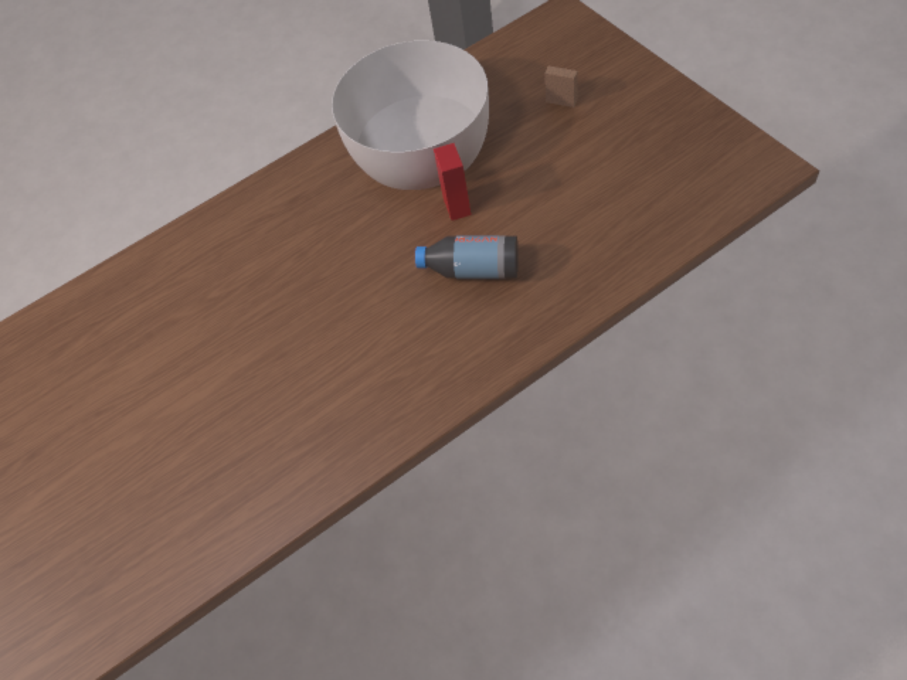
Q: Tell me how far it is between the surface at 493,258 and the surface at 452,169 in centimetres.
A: 14
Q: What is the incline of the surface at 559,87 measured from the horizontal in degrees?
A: 90
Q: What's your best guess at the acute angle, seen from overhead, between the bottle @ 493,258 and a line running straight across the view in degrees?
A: 5
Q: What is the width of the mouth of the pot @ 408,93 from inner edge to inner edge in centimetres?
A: 23
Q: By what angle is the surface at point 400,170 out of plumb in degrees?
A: 6
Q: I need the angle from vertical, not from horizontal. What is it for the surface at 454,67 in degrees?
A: 5
